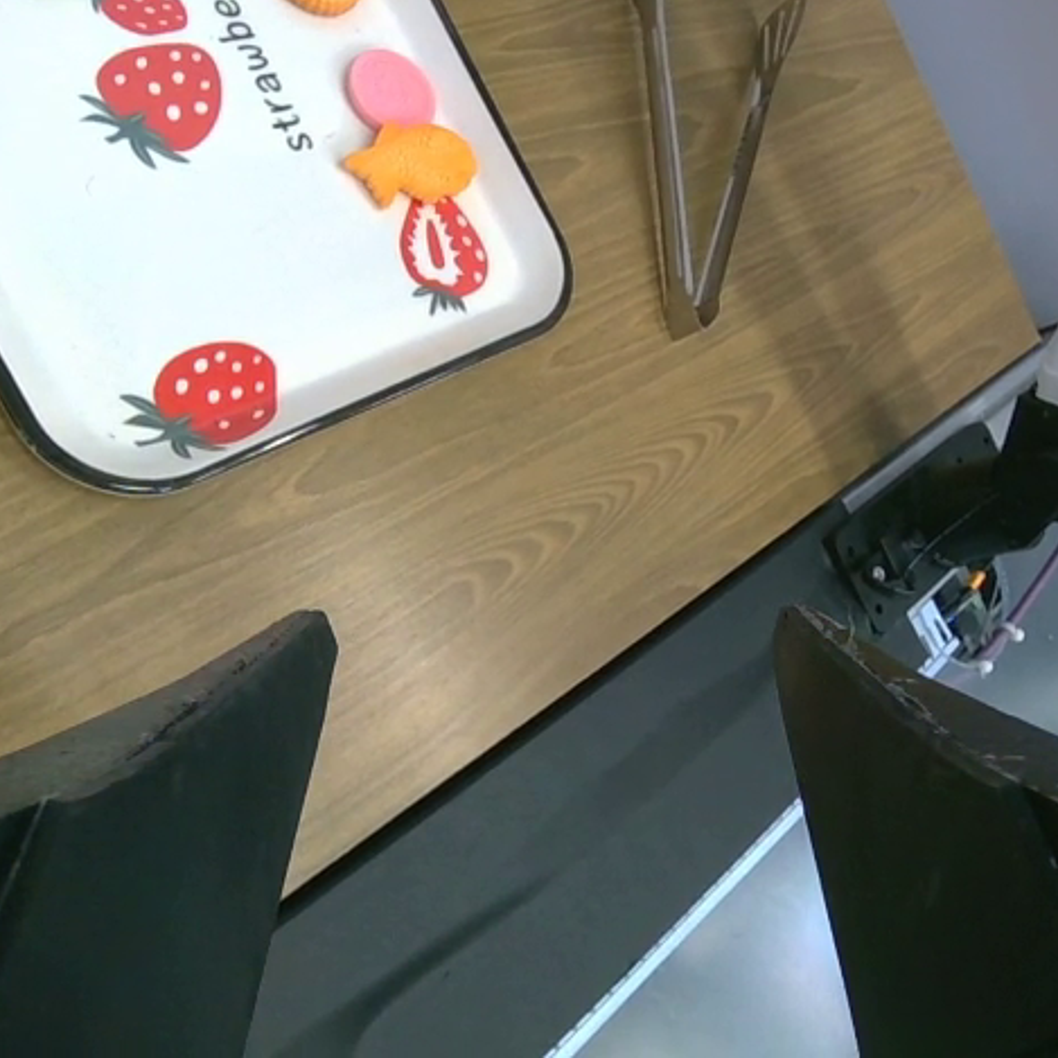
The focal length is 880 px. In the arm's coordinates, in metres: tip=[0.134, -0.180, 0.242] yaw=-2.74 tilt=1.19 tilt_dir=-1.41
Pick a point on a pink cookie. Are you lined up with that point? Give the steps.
Pink cookie: pixel (389, 93)
Spot straight below the gripper: (250, 691)
Offset right in the image ≈ 0.041 m
Offset up in the image ≈ 0.287 m
Image right, in the arm's axes = (cos(yaw), sin(yaw)) = (cos(-2.74), sin(-2.74)) = (-0.920, -0.391)
Image up, in the arm's axes = (-sin(yaw), cos(yaw)) = (0.391, -0.920)
Move = offset right × image right + offset up × image up = 0.041 × (-0.920, -0.391) + 0.287 × (0.391, -0.920) = (0.074, -0.280) m
New position = tip + move = (0.134, -0.180) + (0.074, -0.280) = (0.208, -0.460) m
Length of the move = √(0.074² + (-0.280)²) = 0.290 m
Lined up (within 0.02 m)? 0.290 ≥ 0.02, so no
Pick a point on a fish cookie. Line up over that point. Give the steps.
Fish cookie: pixel (420, 161)
Spot straight below the gripper: (250, 691)
Offset right in the image ≈ 0.055 m
Offset up in the image ≈ 0.247 m
Image right, in the arm's axes = (cos(yaw), sin(yaw)) = (cos(-2.74), sin(-2.74)) = (-0.920, -0.391)
Image up, in the arm's axes = (-sin(yaw), cos(yaw)) = (0.391, -0.920)
Move = offset right × image right + offset up × image up = 0.055 × (-0.920, -0.391) + 0.247 × (0.391, -0.920) = (0.046, -0.249) m
New position = tip + move = (0.134, -0.180) + (0.046, -0.249) = (0.180, -0.429) m
Length of the move = √(0.046² + (-0.249)²) = 0.253 m
Lined up before moving (within 0.02 m)? 0.253 ≥ 0.02, so no
